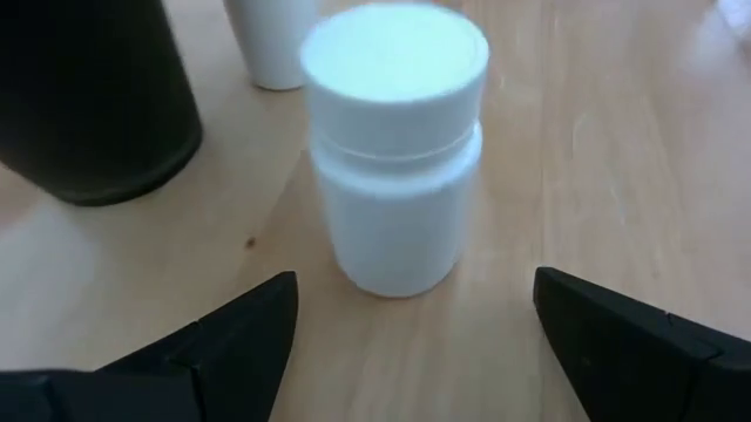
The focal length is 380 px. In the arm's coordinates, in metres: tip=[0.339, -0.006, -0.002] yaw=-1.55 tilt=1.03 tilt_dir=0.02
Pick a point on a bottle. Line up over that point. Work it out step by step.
Bottle: at (393, 154)
Spot straight below the gripper: (413, 281)
Gap right in the picture ≈ -0.007 m
Gap up in the picture ≈ -0.002 m
Picture right, in the arm's axes = (cos(yaw), sin(yaw)) = (cos(-1.55), sin(-1.55)) = (0.021, -1.000)
Picture up, in the arm's axes = (-sin(yaw), cos(yaw)) = (1.000, 0.021)
Move = gap right × picture right + gap up × picture up = -0.007 × (0.021, -1.000) + (-0.002) × (1.000, 0.021) = (-0.002, 0.007) m
New position = tip + move = (0.339, -0.006) + (-0.002, 0.007) = (0.337, 0.001) m
Distance to move = √((-0.002)² + 0.007²) = 0.007 m
Lined up already (within 0.02 m)? 0.007 < 0.02, so yes
